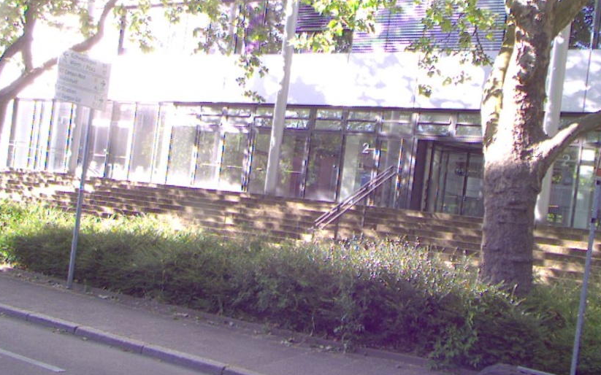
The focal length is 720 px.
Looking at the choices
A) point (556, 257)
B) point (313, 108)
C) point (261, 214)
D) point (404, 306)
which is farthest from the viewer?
point (313, 108)

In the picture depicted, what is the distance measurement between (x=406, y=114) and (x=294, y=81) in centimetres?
412

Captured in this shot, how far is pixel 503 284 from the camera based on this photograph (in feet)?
27.9

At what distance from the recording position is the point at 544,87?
8823mm

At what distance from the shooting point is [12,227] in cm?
1293

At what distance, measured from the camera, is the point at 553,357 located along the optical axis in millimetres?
7713

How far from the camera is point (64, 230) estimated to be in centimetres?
1229

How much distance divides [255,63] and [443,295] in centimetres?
615

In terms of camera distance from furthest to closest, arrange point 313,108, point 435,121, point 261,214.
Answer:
1. point 435,121
2. point 313,108
3. point 261,214

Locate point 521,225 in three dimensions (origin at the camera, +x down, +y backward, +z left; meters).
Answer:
(0.44, -8.64, -2.64)

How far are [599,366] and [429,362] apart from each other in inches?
71.0

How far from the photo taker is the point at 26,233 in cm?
1250

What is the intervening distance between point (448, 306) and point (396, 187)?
1440 cm

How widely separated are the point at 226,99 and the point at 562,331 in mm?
19877

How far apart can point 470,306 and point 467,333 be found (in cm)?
29

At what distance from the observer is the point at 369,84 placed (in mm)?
23536

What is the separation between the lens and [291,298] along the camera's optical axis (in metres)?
9.33

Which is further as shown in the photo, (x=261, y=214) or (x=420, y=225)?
(x=261, y=214)

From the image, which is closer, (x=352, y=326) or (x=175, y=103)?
(x=352, y=326)

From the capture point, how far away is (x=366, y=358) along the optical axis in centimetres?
852

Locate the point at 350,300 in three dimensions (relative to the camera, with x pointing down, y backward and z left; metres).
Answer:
(1.33, -8.70, -0.61)

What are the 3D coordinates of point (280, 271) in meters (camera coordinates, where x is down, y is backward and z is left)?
(1.07, -9.45, 0.26)

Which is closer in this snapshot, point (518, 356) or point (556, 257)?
point (518, 356)
